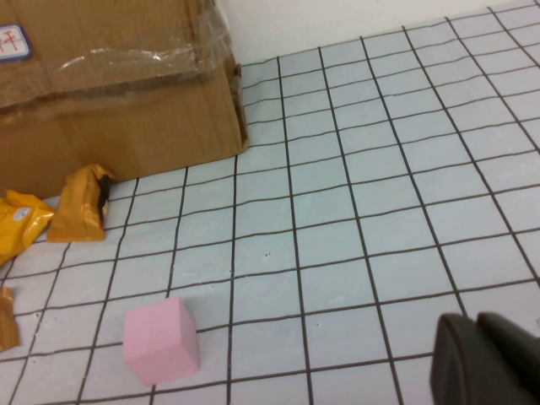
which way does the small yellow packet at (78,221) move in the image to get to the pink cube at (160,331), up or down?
down
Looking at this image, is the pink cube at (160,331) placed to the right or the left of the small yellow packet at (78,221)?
right
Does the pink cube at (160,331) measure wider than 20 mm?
yep
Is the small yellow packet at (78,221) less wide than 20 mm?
nope
